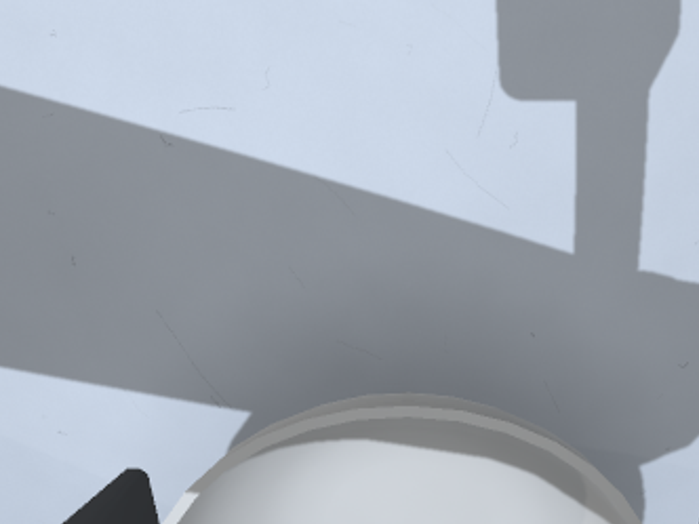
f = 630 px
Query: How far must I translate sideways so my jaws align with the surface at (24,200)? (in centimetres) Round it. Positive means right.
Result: -11
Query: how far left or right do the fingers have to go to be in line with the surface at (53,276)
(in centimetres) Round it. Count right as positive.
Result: -10
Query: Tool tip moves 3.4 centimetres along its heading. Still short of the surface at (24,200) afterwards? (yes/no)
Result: yes
